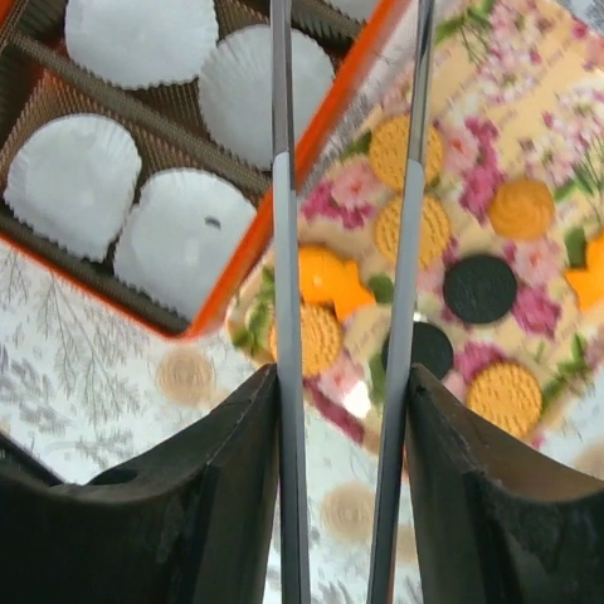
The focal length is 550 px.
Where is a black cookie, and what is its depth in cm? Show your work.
Pixel: (480, 288)
Opposite edges: (443, 289), (517, 289)
Size in pixels = 517 - 443 = 74 px
Actual size ≈ 4.6 cm
Depth = focal length * actual size / size in pixels = 550 * 4.6 / 74 = 34.2 cm
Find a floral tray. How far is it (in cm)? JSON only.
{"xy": [550, 112], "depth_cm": 34.9}
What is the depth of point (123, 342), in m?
0.375
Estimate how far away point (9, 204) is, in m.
0.349
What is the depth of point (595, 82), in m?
0.347
